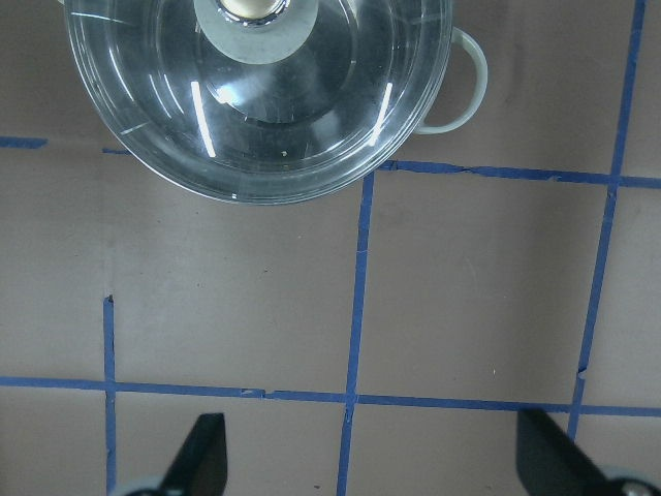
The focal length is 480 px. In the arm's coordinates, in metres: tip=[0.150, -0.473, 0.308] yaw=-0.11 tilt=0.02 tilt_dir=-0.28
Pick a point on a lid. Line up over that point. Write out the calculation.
Lid: at (251, 100)
Where the gripper would land: (339, 270)
Offset right in the image ≈ -0.074 m
Offset up in the image ≈ 0.157 m
Image right, in the arm's axes = (cos(yaw), sin(yaw)) = (cos(-0.11), sin(-0.11)) = (0.994, -0.110)
Image up, in the arm's axes = (-sin(yaw), cos(yaw)) = (0.110, 0.994)
Move = offset right × image right + offset up × image up = -0.074 × (0.994, -0.110) + 0.157 × (0.110, 0.994) = (-0.056, 0.164) m
Goal = tip + move = (0.150, -0.473) + (-0.056, 0.164) = (0.094, -0.309) m
Distance to move = √((-0.056)² + 0.164²) = 0.173 m
Already lined up (within 0.02 m)? 0.173 ≥ 0.02, so no
